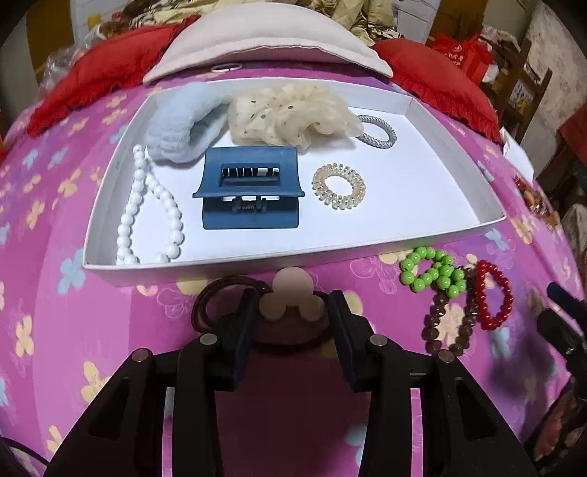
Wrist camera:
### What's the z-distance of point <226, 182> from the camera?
Maybe 142 millimetres.

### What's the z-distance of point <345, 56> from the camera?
Maybe 293 millimetres.

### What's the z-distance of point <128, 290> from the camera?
Maybe 118 millimetres.

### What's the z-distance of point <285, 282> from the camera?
Maybe 130 millimetres.

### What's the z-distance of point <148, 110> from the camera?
Maybe 181 millimetres.

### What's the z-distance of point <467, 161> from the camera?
Maybe 195 millimetres.

